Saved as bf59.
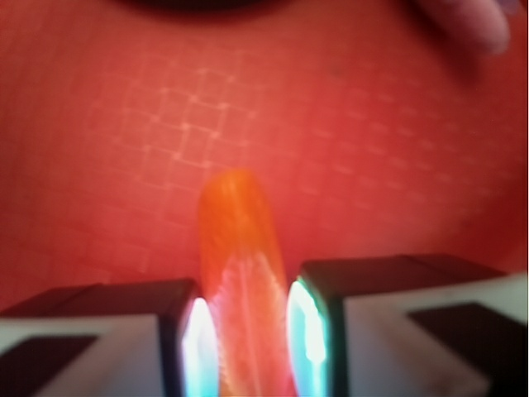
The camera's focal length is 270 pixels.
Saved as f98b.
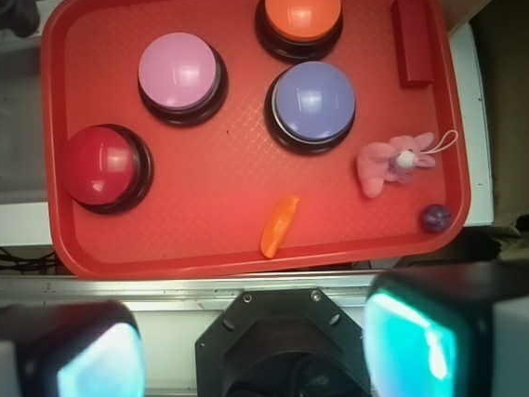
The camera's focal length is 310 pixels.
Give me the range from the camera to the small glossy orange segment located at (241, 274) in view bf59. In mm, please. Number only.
67
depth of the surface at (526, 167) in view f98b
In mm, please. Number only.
292
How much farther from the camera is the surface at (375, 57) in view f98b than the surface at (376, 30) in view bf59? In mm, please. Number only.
233
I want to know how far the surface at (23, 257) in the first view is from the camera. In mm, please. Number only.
66
